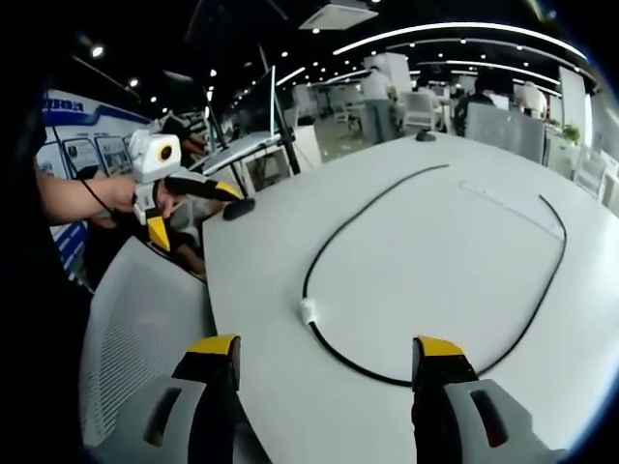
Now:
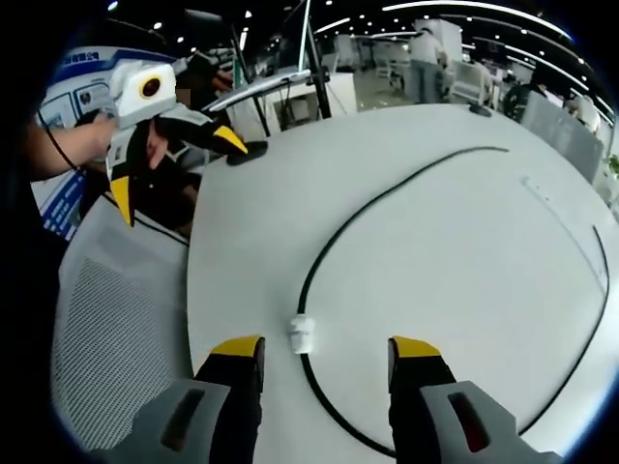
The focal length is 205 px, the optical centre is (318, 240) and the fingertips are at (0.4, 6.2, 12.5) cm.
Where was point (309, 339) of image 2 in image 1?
[313, 312]
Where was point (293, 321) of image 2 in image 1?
[301, 303]
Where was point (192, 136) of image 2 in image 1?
[198, 191]
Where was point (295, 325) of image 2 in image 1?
[303, 304]
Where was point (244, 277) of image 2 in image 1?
[257, 290]
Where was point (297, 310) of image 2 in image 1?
[302, 296]
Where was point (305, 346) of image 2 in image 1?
[311, 317]
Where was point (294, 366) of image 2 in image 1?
[306, 333]
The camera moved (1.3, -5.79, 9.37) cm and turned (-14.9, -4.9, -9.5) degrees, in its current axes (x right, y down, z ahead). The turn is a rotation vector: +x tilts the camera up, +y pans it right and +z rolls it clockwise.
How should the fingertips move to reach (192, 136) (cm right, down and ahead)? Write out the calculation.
Match in image 1: (198, 191)
Lens distortion: too large to triangulate
Depth by eye ~ 18.3 cm
Right of the camera ~ -14.6 cm
Down from the camera ~ -12.1 cm
From the fingertips = (right, down, depth) - fingertips = (-14.6, -12.1, 18.3) - (0.4, 6.2, 12.5) = (-15.0, -18.3, 5.8) cm
Is that point where the fingertips would close? no
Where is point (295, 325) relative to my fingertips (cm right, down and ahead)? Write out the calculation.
Match in image 1: (303, 304)
Lens distortion: small
Corrected for the turn = (303, 304) rotated by (14.9, 4.9, 9.5) degrees = (315, 247)
Parallax in y = 247 - 325 = -78 px
Pixels from centre = 247 - 240 = 7 px
Depth = (focal length * move down - pixels from centre * move ahead) / parallax = (205 * (-5.79) - 7 * 9.37) / (-78) = (-1186.95 - 65.59) / (-78) = -1252.54 / (-78) = 16.1 cm
Right of the camera ~ -2.0 cm
Down from the camera ~ 7.1 cm
From the fingertips = (right, down, depth) - fingertips = (-2.0, 7.1, 16.1) - (0.4, 6.2, 12.5) = (-2.4, 0.9, 3.6) cm
Is that point where the fingertips would close? no
